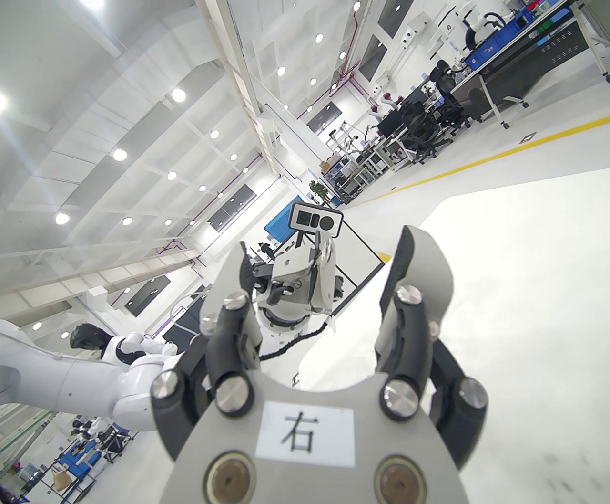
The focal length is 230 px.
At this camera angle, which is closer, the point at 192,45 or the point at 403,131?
the point at 192,45

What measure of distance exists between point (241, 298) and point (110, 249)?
23.197 feet

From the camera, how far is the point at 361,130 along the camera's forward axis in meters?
6.465

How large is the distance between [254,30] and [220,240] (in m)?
5.153

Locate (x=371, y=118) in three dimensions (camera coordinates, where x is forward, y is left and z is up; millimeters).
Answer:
(6397, -1810, 3323)

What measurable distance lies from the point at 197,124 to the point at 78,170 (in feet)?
8.026

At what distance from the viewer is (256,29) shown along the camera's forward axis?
3.786 meters

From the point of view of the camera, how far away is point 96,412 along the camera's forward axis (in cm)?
39.8

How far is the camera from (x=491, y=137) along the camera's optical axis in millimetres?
2794

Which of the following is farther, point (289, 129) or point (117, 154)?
point (289, 129)

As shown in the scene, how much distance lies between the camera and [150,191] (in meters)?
5.187

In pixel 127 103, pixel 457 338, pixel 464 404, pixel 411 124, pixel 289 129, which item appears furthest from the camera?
pixel 289 129

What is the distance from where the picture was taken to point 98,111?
3072 millimetres

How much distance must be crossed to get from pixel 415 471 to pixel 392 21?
8036 mm

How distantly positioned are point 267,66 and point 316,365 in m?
5.983

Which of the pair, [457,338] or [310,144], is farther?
[310,144]

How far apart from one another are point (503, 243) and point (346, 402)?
39.7 cm

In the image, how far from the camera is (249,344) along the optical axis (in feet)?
0.312

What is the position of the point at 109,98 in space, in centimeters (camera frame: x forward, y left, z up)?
(304.3, 287.9, 198.8)

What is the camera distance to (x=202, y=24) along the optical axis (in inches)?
127.21

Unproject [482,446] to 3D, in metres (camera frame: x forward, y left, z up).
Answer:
(0.180, -0.156, -0.188)

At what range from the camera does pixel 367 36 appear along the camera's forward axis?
5.833m

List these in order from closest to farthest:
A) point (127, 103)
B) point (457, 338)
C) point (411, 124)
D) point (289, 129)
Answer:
point (457, 338) < point (127, 103) < point (411, 124) < point (289, 129)
